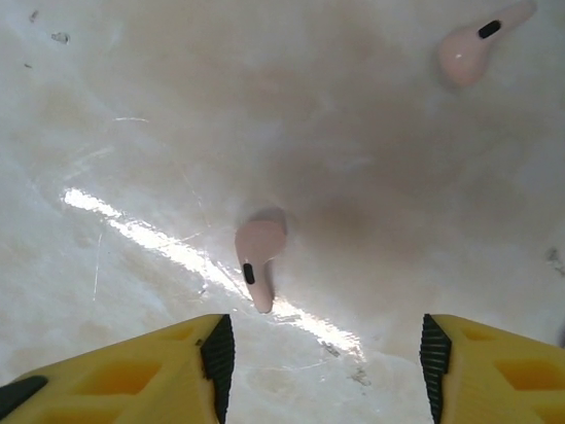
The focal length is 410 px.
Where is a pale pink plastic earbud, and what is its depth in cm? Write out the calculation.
Pixel: (464, 48)
Endpoints: (446, 75), (518, 2)
Size in pixels = sqrt((518 - 446)**2 + (75 - 2)**2) = 103 px
Actual size ~ 3.2 cm
Distance from the camera = focal length * actual size / size in pixels = 410 * 3.2 / 103 = 12.7 cm
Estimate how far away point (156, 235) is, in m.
0.137
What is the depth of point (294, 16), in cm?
12.5
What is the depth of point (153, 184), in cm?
13.4
